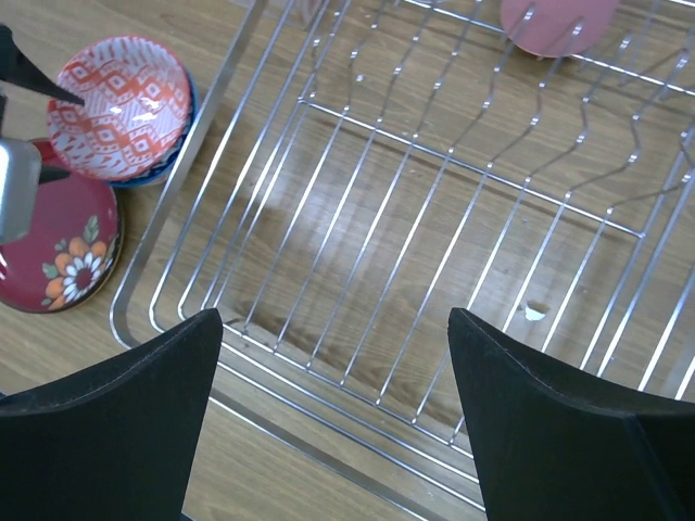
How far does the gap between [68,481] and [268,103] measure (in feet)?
1.186

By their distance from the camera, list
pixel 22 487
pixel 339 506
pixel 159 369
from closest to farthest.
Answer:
pixel 22 487
pixel 159 369
pixel 339 506

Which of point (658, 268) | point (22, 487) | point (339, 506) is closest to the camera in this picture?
point (22, 487)

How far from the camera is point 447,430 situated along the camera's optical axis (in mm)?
333

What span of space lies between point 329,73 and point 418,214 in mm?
150

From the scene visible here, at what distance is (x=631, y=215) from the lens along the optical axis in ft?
1.059

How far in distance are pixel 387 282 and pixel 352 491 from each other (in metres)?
0.170

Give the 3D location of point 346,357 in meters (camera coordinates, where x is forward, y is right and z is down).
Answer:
(0.351, -0.003, 0.078)

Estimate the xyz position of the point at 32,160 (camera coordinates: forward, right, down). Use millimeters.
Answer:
(161, -122, -39)

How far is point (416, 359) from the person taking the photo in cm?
34.1

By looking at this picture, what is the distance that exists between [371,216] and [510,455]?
27.7 centimetres

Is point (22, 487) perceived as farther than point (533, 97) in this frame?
No

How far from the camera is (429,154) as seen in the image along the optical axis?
0.353m

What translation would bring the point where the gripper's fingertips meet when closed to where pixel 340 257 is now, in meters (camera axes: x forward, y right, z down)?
(0.210, -0.002, -0.024)

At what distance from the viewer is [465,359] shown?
0.426 ft

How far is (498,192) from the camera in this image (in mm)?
341

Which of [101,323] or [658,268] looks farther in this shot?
[101,323]

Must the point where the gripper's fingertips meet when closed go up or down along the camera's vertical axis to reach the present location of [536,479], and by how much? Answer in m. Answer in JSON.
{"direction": "down", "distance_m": 0.022}

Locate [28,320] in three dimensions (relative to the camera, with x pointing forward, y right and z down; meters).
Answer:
(0.407, -0.311, 0.056)

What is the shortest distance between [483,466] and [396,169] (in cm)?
27.8

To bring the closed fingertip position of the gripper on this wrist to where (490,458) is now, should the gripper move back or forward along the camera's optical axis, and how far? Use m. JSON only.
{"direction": "back", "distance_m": 0.042}

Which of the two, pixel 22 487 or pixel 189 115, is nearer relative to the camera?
pixel 22 487

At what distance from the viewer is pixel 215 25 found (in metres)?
0.399

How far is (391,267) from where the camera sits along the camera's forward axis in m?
0.351

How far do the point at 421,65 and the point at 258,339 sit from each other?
0.272 m

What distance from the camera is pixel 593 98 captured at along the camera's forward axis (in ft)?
1.099

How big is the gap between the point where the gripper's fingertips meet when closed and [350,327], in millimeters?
206
